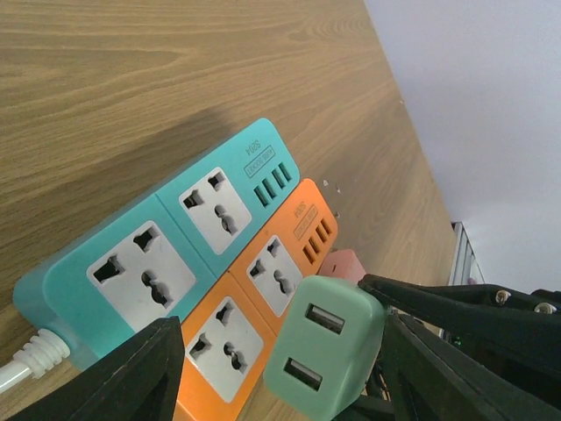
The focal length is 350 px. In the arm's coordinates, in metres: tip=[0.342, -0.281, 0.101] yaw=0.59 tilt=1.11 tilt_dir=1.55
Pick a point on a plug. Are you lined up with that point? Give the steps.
Plug: at (328, 344)
Where the gripper would land if lowered vertically: (125, 343)
Gap right in the picture ~ 0.016 m
Gap up in the picture ~ -0.003 m
Picture right, in the arm's axes = (cos(yaw), sin(yaw)) = (cos(0.59), sin(0.59)) = (0.831, 0.556)
Picture up, in the arm's axes = (-sin(yaw), cos(yaw)) = (-0.556, 0.831)
Move = gap right * picture right + gap up * picture up = 0.016 * (0.831, 0.556) + (-0.003) * (-0.556, 0.831) = (0.015, 0.006) m
New position = tip + move = (0.342, -0.281) + (0.015, 0.006) = (0.357, -0.275) m
Distance to move = sqrt(0.015**2 + 0.006**2) = 0.016 m
Lined up (within 0.02 m)? 0.016 < 0.02, so yes
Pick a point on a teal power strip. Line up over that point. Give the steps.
Teal power strip: at (137, 269)
Where the gripper would land if lowered vertically: (125, 343)
Gap right in the picture ~ -0.014 m (measured in the arm's xy plane; from this camera angle, the point appears right of the landing spot)
Gap up in the picture ~ 0.025 m
Picture right, in the arm's axes = (cos(yaw), sin(yaw)) = (cos(0.59), sin(0.59)) = (0.831, 0.556)
Picture up, in the arm's axes = (-sin(yaw), cos(yaw)) = (-0.556, 0.831)
Move = gap right * picture right + gap up * picture up = -0.014 * (0.831, 0.556) + 0.025 * (-0.556, 0.831) = (-0.026, 0.013) m
New position = tip + move = (0.342, -0.281) + (-0.026, 0.013) = (0.316, -0.268) m
Distance to move = sqrt((-0.026)**2 + 0.013**2) = 0.029 m
Lined up before moving (within 0.02 m)? 0.029 >= 0.02, so no
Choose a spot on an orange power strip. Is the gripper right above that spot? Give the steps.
Orange power strip: at (302, 225)
Where the gripper would land if lowered vertically: (125, 343)
Gap right in the picture ~ 0.089 m
Gap up in the picture ~ 0.070 m
Picture right, in the arm's axes = (cos(yaw), sin(yaw)) = (cos(0.59), sin(0.59)) = (0.831, 0.556)
Picture up, in the arm's axes = (-sin(yaw), cos(yaw)) = (-0.556, 0.831)
Move = gap right * picture right + gap up * picture up = 0.089 * (0.831, 0.556) + 0.070 * (-0.556, 0.831) = (0.035, 0.108) m
New position = tip + move = (0.342, -0.281) + (0.035, 0.108) = (0.377, -0.173) m
Distance to move = sqrt(0.035**2 + 0.108**2) = 0.114 m
Lined up (within 0.02 m)? 0.114 >= 0.02, so no
